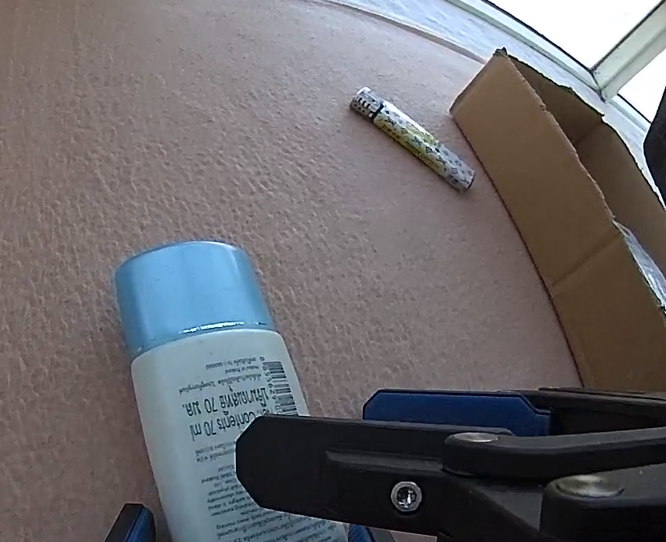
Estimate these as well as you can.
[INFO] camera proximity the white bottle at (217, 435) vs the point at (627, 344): white bottle at (217, 435)
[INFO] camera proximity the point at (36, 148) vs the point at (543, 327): point at (36, 148)
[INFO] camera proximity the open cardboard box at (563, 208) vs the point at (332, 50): open cardboard box at (563, 208)
